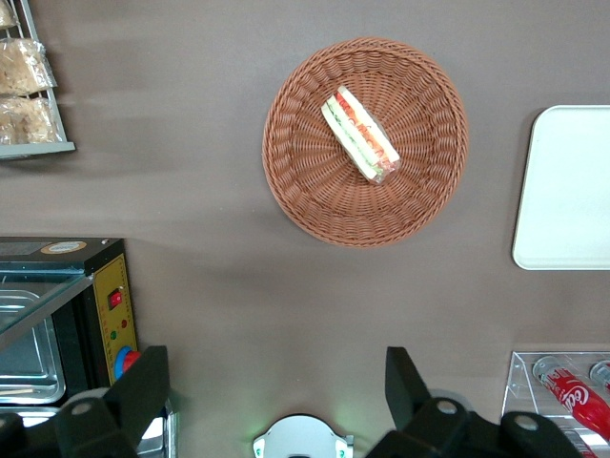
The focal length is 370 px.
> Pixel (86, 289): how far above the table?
Approximately 12.1 centimeters.
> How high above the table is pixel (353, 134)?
Approximately 9.1 centimeters.
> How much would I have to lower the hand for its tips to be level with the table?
Approximately 45.7 centimeters.
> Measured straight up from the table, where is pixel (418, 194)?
Approximately 2.3 centimeters.
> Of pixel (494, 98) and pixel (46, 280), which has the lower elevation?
Pixel (494, 98).
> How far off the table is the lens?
Approximately 59.9 centimeters.
